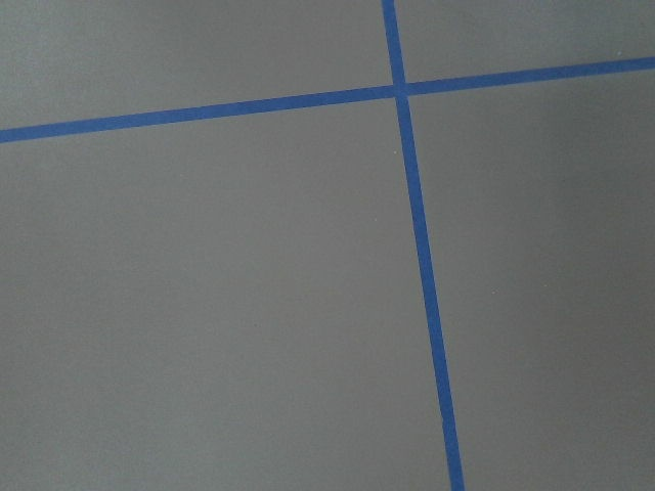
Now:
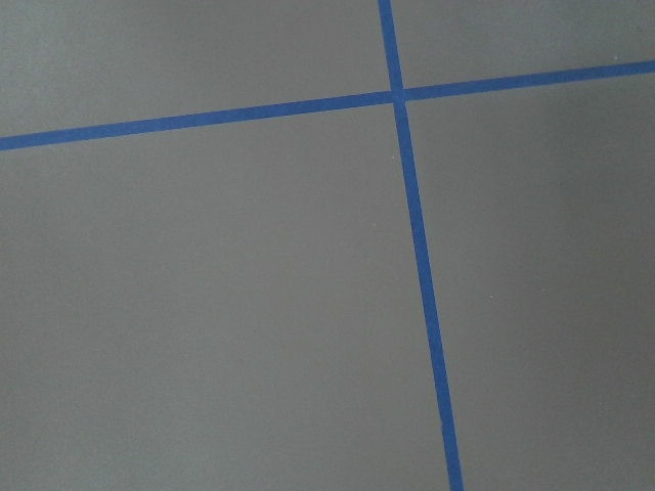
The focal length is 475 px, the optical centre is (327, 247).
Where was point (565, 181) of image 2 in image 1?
[567, 177]
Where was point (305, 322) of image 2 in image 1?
[306, 317]
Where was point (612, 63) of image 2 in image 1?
[615, 59]
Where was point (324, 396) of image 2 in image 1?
[325, 391]
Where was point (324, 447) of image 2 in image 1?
[325, 443]
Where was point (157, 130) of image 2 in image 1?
[157, 123]
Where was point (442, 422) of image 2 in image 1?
[443, 418]
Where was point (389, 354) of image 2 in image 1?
[390, 349]
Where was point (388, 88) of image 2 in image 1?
[390, 82]
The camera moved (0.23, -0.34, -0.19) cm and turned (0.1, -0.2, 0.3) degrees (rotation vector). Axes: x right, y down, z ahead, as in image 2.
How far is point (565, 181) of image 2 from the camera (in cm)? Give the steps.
Match in image 1: (567, 177)
Lens distortion: small
Without the rotation = (567, 177) rotated by (-0.1, 0.2, -0.3) degrees = (569, 176)
Parallax in y = 176 − 181 = -5 px, too small to triangulate
Depth by eye ≈ 37.8 cm
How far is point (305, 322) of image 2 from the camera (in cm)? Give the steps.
Match in image 1: (306, 317)
Lens distortion: small
Without the rotation = (306, 317) rotated by (-0.1, 0.2, -0.3) degrees = (308, 318)
Parallax in y = 318 − 322 = -4 px, too small to triangulate
Depth by eye ≈ 36.6 cm
